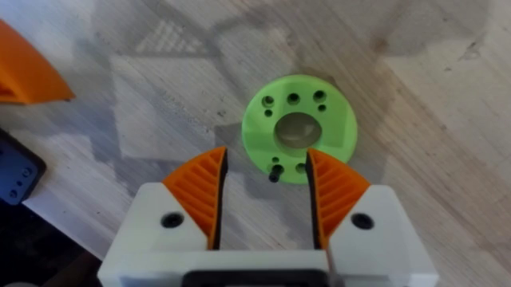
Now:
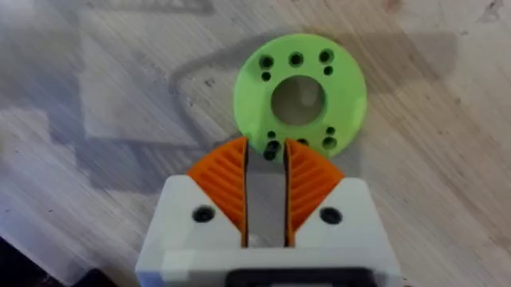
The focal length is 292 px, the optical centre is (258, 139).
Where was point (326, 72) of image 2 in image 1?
[320, 110]
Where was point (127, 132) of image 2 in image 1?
[155, 153]
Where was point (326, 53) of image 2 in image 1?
[319, 93]
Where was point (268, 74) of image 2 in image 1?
[270, 111]
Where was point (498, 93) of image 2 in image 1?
[482, 121]
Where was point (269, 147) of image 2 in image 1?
[274, 169]
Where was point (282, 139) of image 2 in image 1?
[285, 163]
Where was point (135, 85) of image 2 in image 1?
[159, 116]
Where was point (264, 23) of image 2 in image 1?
[266, 63]
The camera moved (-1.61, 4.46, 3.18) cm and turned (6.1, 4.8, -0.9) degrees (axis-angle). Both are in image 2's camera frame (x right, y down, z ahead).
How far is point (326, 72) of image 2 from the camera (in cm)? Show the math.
Match in image 1: (320, 110)
Lens distortion: small
With the camera's turn undone = (320, 110) rotated by (-6.1, -4.8, 0.9) degrees = (295, 142)
Shift in y = 142 - 72 = 70 px
Pixels from centre = 142 - 139 = 3 px
Depth = (focal length * move down - pixels from centre * move ahead) / shift = (292 * 4.46 - 3 * 3.18) / 70 = (1302.32 - 9.54) / 70 = 1292.78 / 70 = 18.5 cm
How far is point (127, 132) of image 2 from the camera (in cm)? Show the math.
Match in image 1: (155, 153)
Lens distortion: small
With the camera's turn undone = (155, 153) rotated by (-6.1, -4.8, 0.9) degrees = (125, 184)
Shift in y = 184 - 132 = 52 px
Pixels from centre = 184 - 139 = 45 px
Depth = (focal length * move down - pixels from centre * move ahead) / shift = (292 * 4.46 - 45 * 3.18) / 52 = (1302.32 - 143.1) / 52 = 1159.22 / 52 = 22.3 cm
